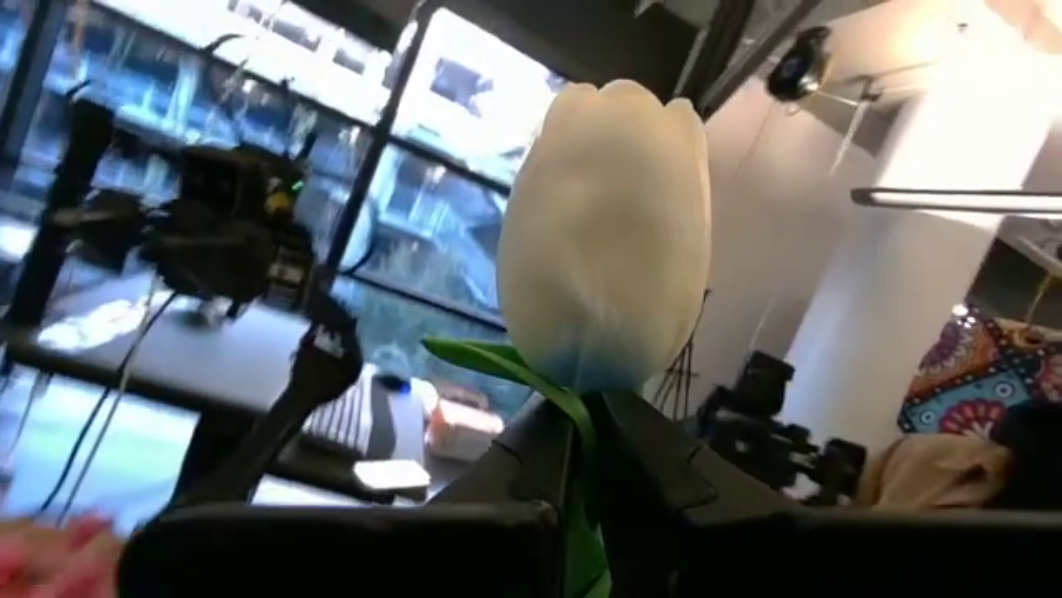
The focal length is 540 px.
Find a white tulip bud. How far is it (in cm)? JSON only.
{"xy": [606, 230], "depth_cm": 9.2}
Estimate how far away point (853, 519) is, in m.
0.04
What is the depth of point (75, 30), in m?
2.68
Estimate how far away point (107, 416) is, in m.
0.95
